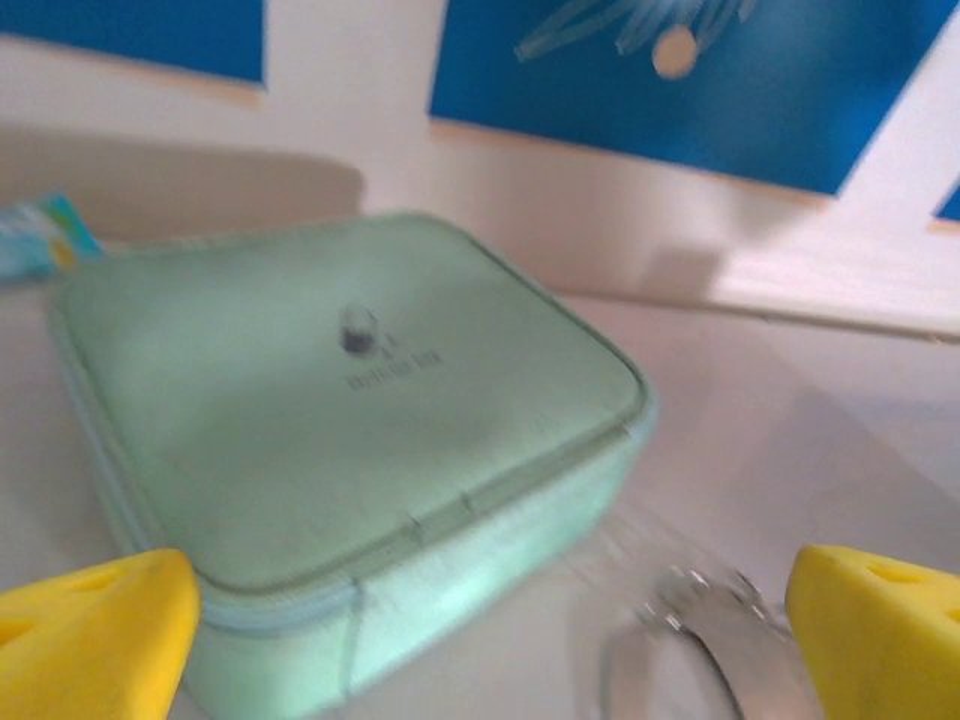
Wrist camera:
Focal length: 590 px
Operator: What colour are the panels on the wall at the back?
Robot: Dark blue.
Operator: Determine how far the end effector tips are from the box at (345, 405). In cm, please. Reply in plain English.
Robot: It's 17.7 centimetres.
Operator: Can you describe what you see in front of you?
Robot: A zippered fabric case sits on a pale surface between my two gripper fingers, with a blurry metallic-looking object in front of it and a wall with dark panels behind.
